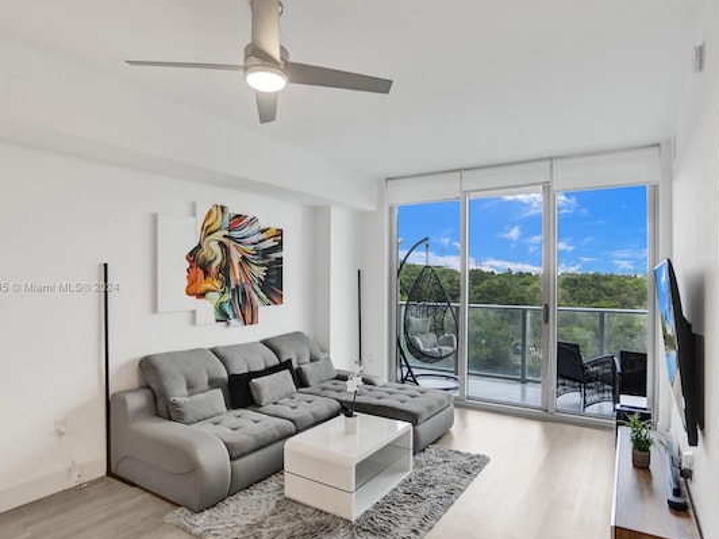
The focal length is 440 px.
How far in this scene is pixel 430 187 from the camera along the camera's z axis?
526cm

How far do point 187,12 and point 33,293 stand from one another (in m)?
2.08

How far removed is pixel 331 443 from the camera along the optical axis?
9.25ft

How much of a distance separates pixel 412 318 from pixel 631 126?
3.06 meters

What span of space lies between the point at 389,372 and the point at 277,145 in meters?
3.07

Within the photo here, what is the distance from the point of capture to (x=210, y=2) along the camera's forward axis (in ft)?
6.90

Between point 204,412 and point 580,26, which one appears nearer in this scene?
point 580,26

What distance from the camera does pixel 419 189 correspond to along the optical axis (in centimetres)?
533

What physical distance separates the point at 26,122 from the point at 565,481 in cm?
411

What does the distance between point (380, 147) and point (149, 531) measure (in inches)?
138

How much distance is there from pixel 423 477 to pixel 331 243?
2.87m

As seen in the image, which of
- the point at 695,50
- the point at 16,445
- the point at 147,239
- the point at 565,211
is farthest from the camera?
the point at 565,211

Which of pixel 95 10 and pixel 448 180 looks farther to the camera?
pixel 448 180

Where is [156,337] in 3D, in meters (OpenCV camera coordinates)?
(-1.66, 0.56, 3.68)

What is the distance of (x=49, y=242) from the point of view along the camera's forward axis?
3.07 meters

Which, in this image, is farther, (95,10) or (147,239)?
(147,239)

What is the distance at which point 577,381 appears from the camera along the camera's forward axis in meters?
4.41

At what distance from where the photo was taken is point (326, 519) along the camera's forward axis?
2.59 m

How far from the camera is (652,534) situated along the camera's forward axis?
191 centimetres

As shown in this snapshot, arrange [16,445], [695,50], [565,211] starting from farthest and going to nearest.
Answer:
1. [565,211]
2. [16,445]
3. [695,50]

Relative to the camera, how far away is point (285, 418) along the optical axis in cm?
343

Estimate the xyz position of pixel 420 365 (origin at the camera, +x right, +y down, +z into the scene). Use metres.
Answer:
(0.78, 1.21, 5.48)

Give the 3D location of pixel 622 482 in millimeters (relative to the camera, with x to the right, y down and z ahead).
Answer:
(1484, 1206, 2384)
